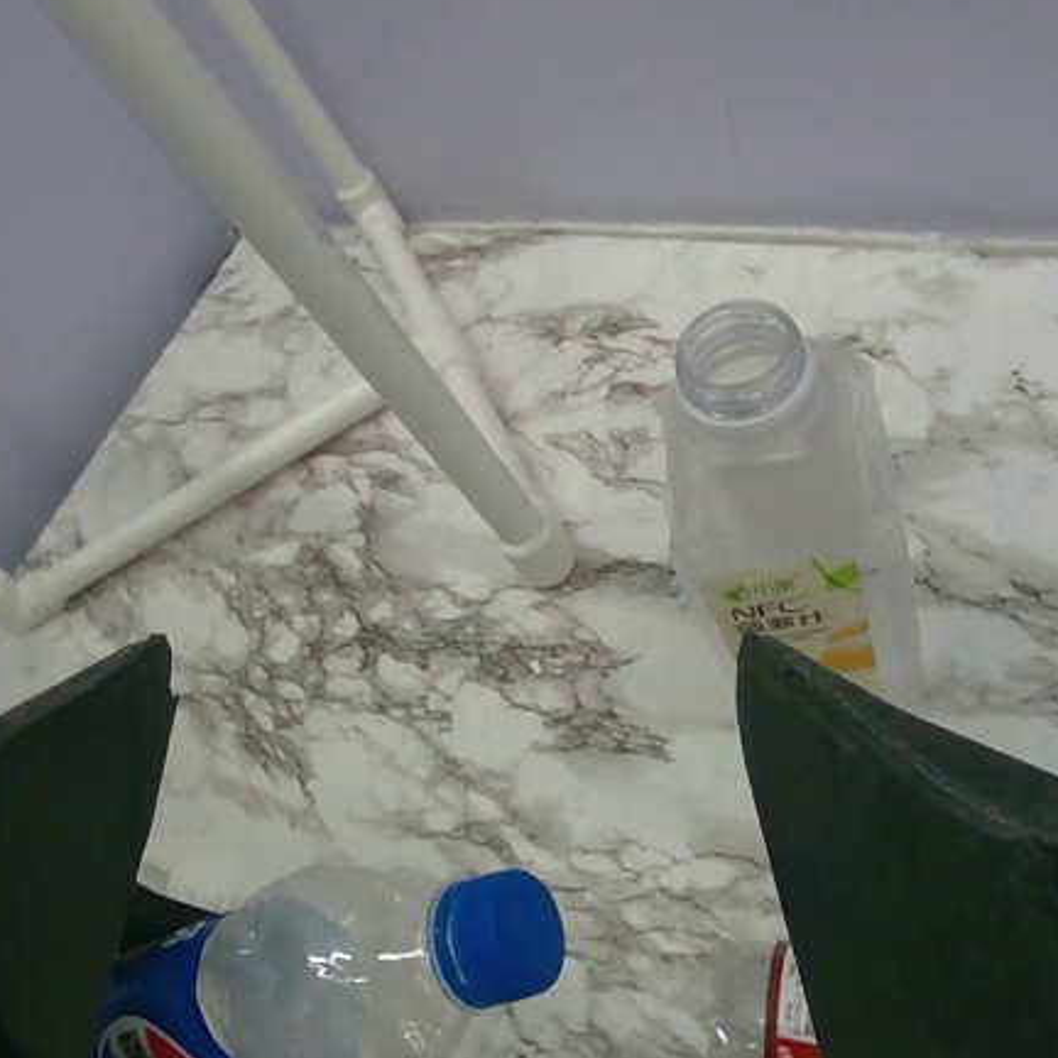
**Using depth, how far is the blue cap at (498, 939) from the blue-labelled bottle at (341, 983)? Answer in a sentence.**
From the blue cap at (498, 939) to the blue-labelled bottle at (341, 983) it is 4.5 centimeters.

**Across, is the blue cap bigger than 7 centimeters? (Y/N)**
N

